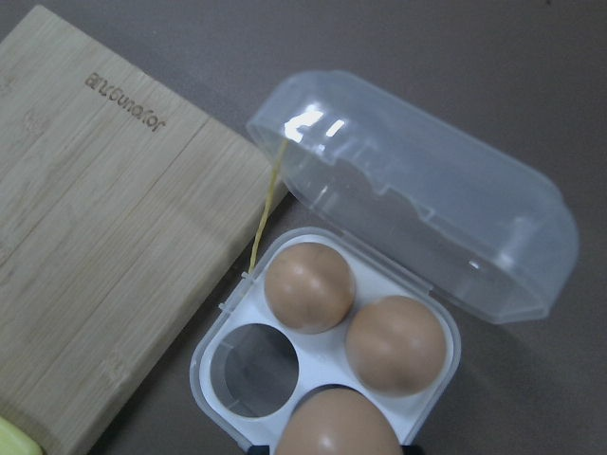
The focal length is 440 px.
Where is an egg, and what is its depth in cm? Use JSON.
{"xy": [310, 286], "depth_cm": 19.2}
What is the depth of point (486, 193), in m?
0.108
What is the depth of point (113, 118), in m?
0.285
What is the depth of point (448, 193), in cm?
10.8
